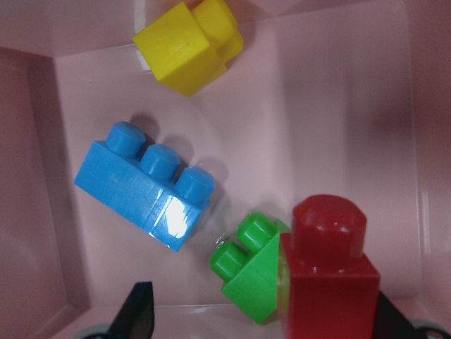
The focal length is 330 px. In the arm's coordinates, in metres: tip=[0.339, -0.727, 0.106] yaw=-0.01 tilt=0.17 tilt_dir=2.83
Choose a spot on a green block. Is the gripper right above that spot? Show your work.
Green block: at (246, 269)
Spot straight below the gripper: (261, 245)
Error right in the image ≈ -0.011 m
Error up in the image ≈ -0.018 m
Image right, in the arm's axes = (cos(yaw), sin(yaw)) = (cos(-0.01), sin(-0.01)) = (1.000, -0.010)
Image up, in the arm's axes = (-sin(yaw), cos(yaw)) = (0.010, 1.000)
Move = error right * image right + error up * image up = -0.011 * (1.000, -0.010) + (-0.018) * (0.010, 1.000) = (-0.011, -0.018) m
New position = tip + move = (0.339, -0.727) + (-0.011, -0.018) = (0.328, -0.745) m
Distance to move = sqrt((-0.011)^2 + (-0.018)^2) = 0.021 m
Lined up (within 0.02 m)? 0.021 >= 0.02, so no
